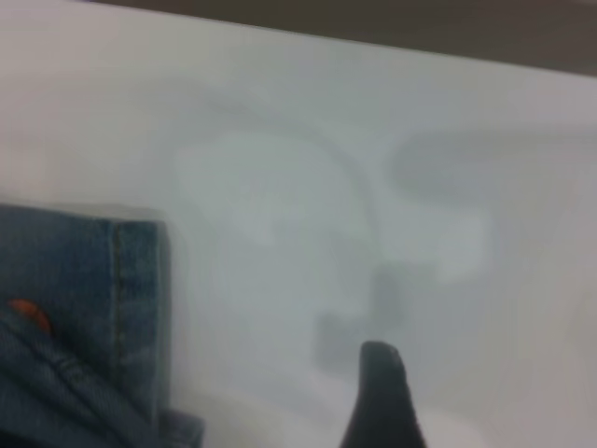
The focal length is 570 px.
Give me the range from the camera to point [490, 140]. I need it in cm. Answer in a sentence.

That's 24.8 centimeters.

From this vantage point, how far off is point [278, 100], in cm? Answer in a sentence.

Its depth is about 25.5 centimeters.

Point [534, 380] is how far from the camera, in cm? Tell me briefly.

Around 24.1 centimeters.

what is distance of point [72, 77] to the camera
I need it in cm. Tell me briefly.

Looks like 26.0 centimeters.

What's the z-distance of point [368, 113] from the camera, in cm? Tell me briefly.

25.2 centimeters from the camera.

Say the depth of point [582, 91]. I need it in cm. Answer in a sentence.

I'd estimate 24.8 centimeters.

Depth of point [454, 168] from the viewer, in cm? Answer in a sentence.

It's 24.9 centimeters away.

